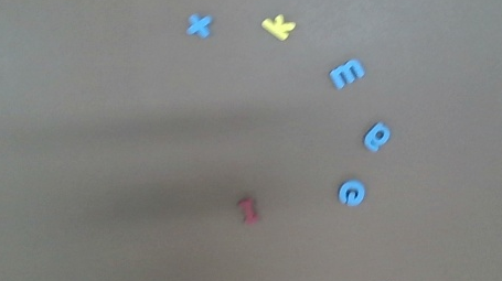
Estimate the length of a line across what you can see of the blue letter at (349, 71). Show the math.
Actual size ≈ 4.0 cm
Edge pixels: (332, 81), (361, 65)
Apparent size = √((361 − 332)² + (81 − 65)²) = 33 px
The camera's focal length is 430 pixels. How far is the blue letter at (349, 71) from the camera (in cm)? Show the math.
Distance = focal length × actual size / apparent size = 430 × 4.0 / 33 = 52.1 cm
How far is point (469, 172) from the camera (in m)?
0.54
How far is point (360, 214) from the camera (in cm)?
55.4
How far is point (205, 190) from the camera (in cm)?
54.9
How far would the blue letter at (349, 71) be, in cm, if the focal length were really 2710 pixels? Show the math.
Distance = focal length × actual size / apparent size = 2710 × 4.0 / 33 = 328.5 cm
